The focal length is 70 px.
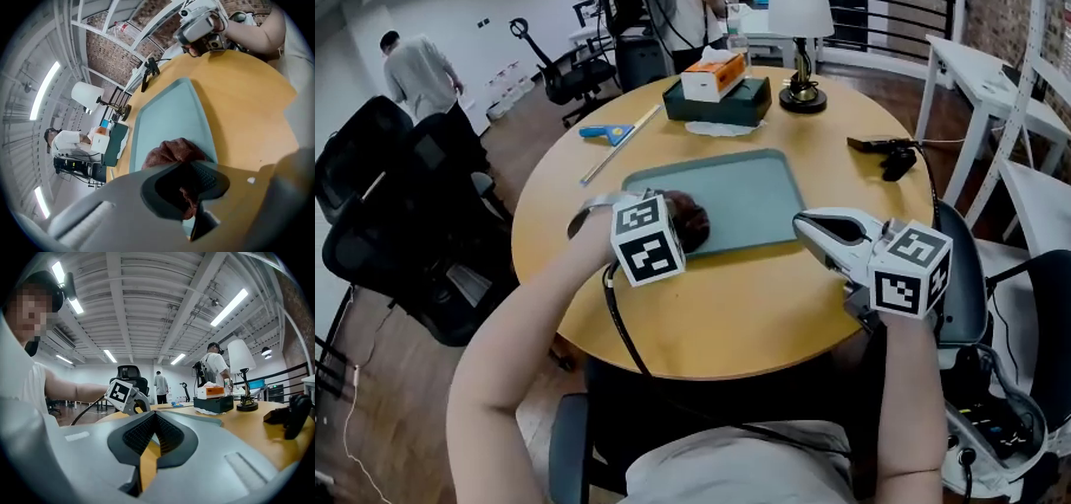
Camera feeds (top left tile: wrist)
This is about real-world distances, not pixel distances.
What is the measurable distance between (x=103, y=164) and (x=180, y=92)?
0.468 meters

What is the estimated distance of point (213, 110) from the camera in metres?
0.114

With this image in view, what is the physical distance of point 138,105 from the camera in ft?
1.271

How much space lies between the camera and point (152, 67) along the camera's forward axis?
12.29 inches

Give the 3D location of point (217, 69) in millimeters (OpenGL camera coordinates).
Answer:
(139, 133, -123)

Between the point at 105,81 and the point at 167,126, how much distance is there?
132.90 inches

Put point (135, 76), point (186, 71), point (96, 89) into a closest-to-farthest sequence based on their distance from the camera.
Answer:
point (186, 71)
point (96, 89)
point (135, 76)

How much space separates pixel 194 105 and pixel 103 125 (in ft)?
6.789

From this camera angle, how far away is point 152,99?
0.261 meters

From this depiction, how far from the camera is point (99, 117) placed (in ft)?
10.421

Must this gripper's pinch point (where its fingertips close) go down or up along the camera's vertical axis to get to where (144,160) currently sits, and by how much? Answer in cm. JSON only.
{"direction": "down", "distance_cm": 4.8}

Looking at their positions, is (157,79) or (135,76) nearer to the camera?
(157,79)

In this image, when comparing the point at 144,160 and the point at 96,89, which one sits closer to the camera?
the point at 144,160

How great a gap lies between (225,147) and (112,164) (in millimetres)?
465

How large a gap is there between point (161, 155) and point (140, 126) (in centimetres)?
18.6

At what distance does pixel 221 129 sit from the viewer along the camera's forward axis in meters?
0.096

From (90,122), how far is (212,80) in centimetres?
445.6

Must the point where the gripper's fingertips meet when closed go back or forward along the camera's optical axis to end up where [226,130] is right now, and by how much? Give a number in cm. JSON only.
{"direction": "back", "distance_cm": 2.0}

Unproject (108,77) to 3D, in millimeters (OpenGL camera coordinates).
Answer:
(-1765, 1674, -2037)

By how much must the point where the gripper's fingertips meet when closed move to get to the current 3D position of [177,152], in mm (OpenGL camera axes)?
(21, 10, -3)

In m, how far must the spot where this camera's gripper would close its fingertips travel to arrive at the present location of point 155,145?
0.081

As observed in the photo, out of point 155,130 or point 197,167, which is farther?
point 155,130

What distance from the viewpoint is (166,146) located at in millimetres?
126

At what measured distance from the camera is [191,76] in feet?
0.589

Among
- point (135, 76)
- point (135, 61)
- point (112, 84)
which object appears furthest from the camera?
point (112, 84)

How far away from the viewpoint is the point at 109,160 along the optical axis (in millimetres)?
322

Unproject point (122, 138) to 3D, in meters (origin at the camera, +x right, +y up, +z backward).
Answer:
(-0.187, -0.070, -0.357)
